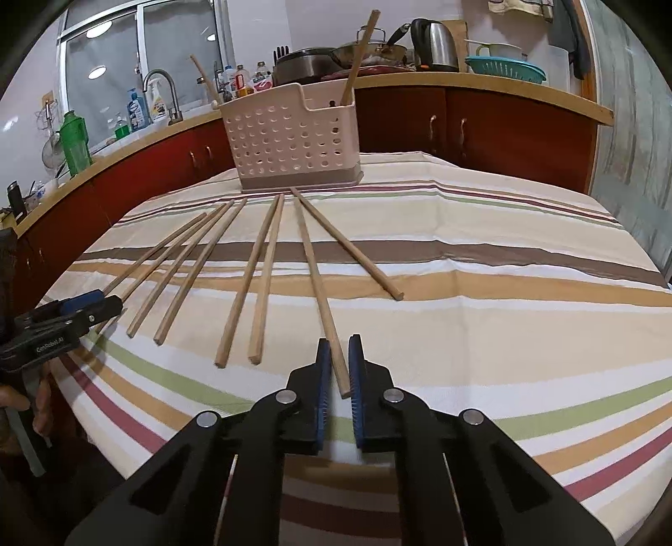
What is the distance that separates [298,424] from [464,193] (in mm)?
296

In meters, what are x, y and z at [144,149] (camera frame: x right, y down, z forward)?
(-0.635, -0.440, 0.582)

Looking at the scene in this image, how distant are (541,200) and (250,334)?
370 mm

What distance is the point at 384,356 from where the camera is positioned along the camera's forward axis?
4.94 inches

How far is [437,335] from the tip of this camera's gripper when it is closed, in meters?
0.053

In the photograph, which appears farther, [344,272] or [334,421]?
[344,272]

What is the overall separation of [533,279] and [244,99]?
36.7cm

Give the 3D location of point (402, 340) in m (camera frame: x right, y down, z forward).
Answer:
(0.035, 0.030, 0.132)

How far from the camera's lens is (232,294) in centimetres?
17.9

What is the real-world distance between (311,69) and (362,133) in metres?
0.520

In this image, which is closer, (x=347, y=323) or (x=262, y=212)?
(x=347, y=323)

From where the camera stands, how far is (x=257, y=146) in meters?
0.303

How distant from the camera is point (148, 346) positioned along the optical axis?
147 millimetres

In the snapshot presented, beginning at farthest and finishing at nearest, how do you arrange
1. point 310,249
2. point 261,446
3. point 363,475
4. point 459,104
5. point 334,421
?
1. point 459,104
2. point 310,249
3. point 334,421
4. point 363,475
5. point 261,446

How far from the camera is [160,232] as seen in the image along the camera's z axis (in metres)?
0.311

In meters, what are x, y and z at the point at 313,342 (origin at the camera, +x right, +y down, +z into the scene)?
(-0.013, 0.033, 0.138)

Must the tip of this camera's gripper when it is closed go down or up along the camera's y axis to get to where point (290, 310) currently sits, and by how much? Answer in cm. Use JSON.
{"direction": "up", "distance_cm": 2.0}

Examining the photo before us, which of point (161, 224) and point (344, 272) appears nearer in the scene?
point (344, 272)

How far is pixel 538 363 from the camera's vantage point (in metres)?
0.102

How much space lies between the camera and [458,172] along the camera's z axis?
0.323 meters

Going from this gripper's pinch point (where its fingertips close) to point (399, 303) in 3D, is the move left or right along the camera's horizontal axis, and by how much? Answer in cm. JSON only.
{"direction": "right", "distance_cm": 3.6}

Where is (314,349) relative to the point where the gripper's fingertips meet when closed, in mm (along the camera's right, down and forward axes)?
(-14, -1, 6)

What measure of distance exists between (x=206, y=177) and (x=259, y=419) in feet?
3.170

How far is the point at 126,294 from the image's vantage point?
0.200m

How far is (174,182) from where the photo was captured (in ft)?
2.362

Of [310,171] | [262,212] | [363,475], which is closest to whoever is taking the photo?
[363,475]

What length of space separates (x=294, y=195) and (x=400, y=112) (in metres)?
0.496
